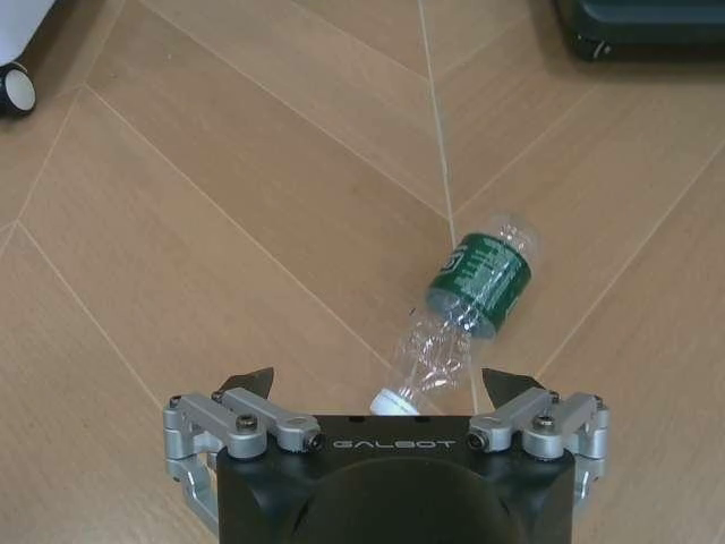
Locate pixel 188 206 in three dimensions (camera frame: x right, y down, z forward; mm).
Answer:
(-155, -64, 406)

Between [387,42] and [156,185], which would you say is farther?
[387,42]

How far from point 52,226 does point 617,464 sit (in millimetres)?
498

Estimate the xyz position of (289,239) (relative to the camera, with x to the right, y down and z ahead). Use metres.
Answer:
(-0.058, -0.032, 0.382)

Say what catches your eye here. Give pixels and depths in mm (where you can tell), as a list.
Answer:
- clear plastic bottle (476, 285)
- floor (228, 228): 392 mm

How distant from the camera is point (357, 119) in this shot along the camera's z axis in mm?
441

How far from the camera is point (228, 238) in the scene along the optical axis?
15.22 inches

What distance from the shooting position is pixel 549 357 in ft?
1.052

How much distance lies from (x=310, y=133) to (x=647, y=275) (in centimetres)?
32.3

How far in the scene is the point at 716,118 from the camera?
1.386 feet

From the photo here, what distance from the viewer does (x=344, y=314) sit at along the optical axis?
1.144ft

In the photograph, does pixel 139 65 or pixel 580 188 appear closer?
pixel 580 188

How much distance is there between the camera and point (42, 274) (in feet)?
1.245

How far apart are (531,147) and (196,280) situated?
12.90 inches

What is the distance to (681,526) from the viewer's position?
0.267 meters

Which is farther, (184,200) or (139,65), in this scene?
(139,65)

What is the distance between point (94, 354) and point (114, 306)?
41 mm

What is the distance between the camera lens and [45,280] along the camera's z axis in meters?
0.376
